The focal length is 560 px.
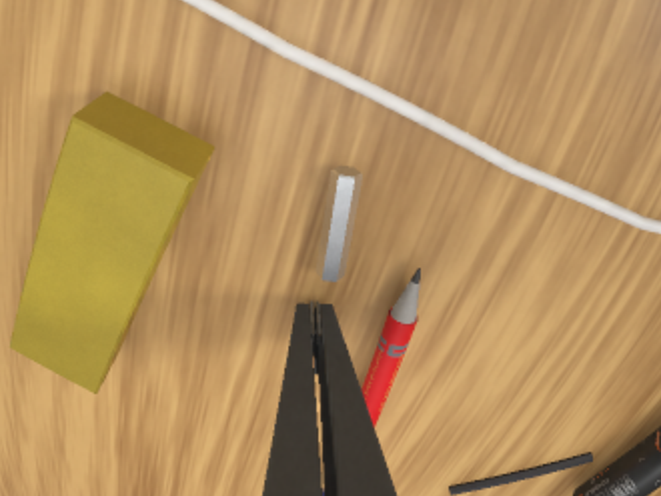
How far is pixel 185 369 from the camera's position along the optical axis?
0.627ft

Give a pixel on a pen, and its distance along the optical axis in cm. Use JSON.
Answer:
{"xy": [391, 349], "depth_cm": 16.8}

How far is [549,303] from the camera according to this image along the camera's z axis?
0.17 metres

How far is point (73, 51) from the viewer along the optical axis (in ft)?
0.44

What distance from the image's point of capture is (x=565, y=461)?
205 millimetres

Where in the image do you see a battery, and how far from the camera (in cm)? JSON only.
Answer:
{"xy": [653, 461], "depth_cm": 18.4}

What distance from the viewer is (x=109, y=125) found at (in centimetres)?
12.7

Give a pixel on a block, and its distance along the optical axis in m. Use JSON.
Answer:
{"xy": [103, 235], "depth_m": 0.137}

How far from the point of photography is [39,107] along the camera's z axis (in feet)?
0.47
